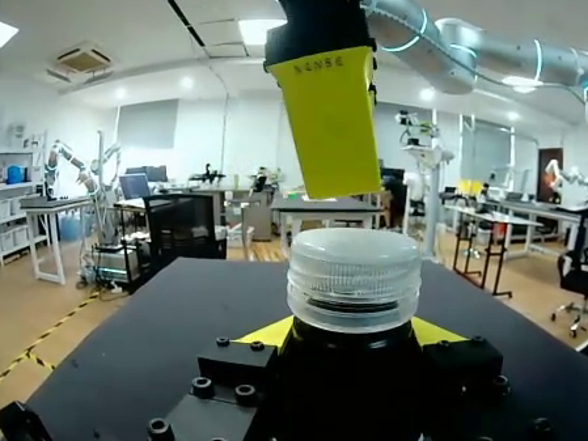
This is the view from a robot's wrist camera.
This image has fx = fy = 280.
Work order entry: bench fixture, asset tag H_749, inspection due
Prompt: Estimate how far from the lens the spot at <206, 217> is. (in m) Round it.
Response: 1.8 metres

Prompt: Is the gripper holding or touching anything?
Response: It appears to be holding a round, translucent ribbed lid or container.

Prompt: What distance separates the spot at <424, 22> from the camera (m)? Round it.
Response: 0.4 metres

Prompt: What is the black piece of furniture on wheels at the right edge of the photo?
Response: An office chair

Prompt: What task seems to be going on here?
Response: Possibly handling or twisting a screw-on lid

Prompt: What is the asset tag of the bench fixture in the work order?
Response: H_749

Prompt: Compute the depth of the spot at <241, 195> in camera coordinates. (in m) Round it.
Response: 4.0 metres

